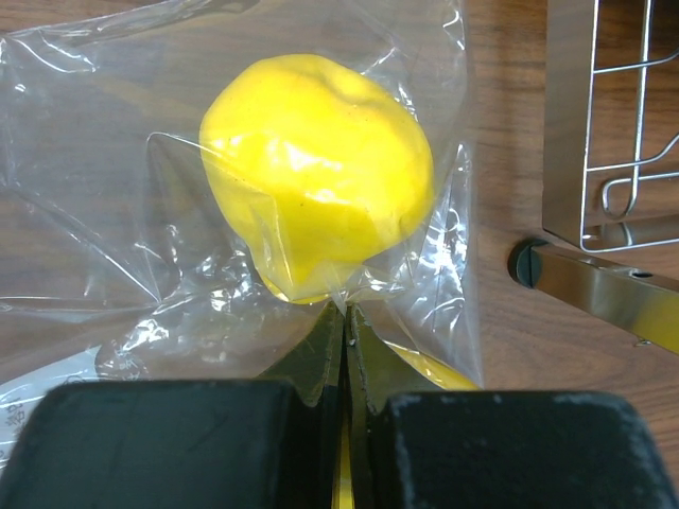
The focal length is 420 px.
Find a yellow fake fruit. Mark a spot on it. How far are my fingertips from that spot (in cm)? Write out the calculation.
Where the fingertips would meet: at (344, 311), depth ≈ 14.9 cm
Yellow fake fruit: at (316, 161), depth ≈ 12.6 cm
Forward = object depth - fingertip depth = 12.6 - 14.9 = -2.3 cm
Right of the fingertips ≈ -0.8 cm
Down from the fingertips ≈ -4.8 cm
Total distance = √(forward² + right² + down²) = √((-2.3)² + (-0.8)² + (-4.8)²) = 5.4 cm
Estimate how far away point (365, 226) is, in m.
0.133
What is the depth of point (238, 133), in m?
0.127
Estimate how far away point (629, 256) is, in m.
0.205
